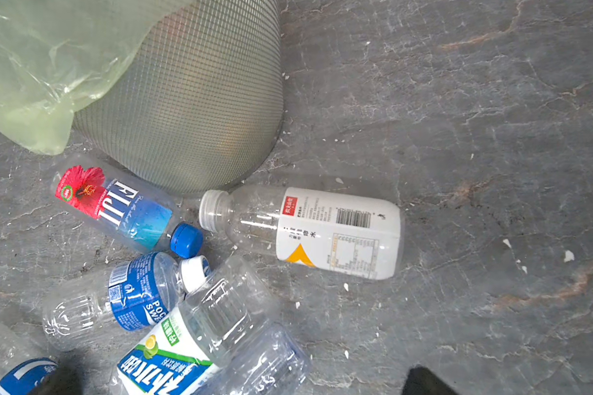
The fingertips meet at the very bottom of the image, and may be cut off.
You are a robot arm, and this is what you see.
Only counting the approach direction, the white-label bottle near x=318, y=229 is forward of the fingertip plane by 0.18 m.
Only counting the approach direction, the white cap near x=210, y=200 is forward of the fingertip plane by 0.24 m.
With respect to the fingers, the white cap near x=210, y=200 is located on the left.
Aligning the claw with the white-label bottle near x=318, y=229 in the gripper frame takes 0.06 m right and 0.07 m down.
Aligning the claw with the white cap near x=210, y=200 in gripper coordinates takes 0.04 m left and 0.07 m down.
